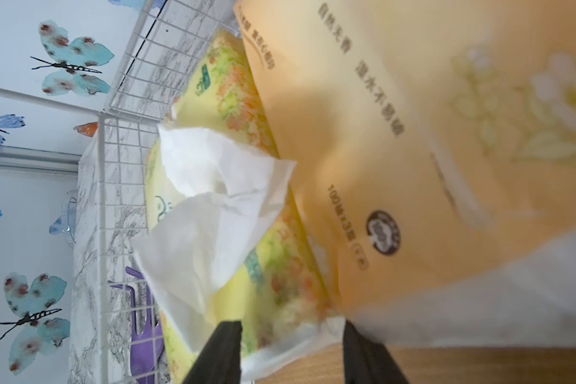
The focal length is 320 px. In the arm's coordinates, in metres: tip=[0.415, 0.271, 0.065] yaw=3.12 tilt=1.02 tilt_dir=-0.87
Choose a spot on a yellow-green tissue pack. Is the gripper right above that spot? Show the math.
Yellow-green tissue pack: at (268, 270)
Spot straight below the gripper: (285, 342)
Error right in the picture ≈ -0.004 m
Error up in the picture ≈ 0.018 m
Picture right, in the arm's axes = (cos(yaw), sin(yaw)) = (cos(3.12), sin(3.12)) = (-1.000, 0.022)
Picture up, in the arm's axes = (-sin(yaw), cos(yaw)) = (-0.022, -1.000)
Move = error right · picture right + error up · picture up = -0.004 · (-1.000, 0.022) + 0.018 · (-0.022, -1.000) = (0.004, -0.018) m
New position = tip + move = (0.415, 0.271) + (0.004, -0.018) = (0.419, 0.253) m
Length of the move = √(0.004² + (-0.018)²) = 0.018 m
Lined up (within 0.02 m)? 0.018 < 0.02, so yes
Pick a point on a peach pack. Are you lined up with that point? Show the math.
Peach pack: at (444, 95)
Spot straight below the gripper: (285, 342)
Error right in the picture ≈ 0.052 m
Error up in the picture ≈ 0.055 m
Picture right, in the arm's axes = (cos(yaw), sin(yaw)) = (cos(3.12), sin(3.12)) = (-1.000, 0.022)
Picture up, in the arm's axes = (-sin(yaw), cos(yaw)) = (-0.022, -1.000)
Move = error right · picture right + error up · picture up = 0.052 · (-1.000, 0.022) + 0.055 · (-0.022, -1.000) = (-0.053, -0.054) m
New position = tip + move = (0.415, 0.271) + (-0.053, -0.054) = (0.362, 0.217) m
Length of the move = √((-0.053)² + (-0.054)²) = 0.076 m
Lined up (within 0.02 m)? 0.076 ≥ 0.02, so no
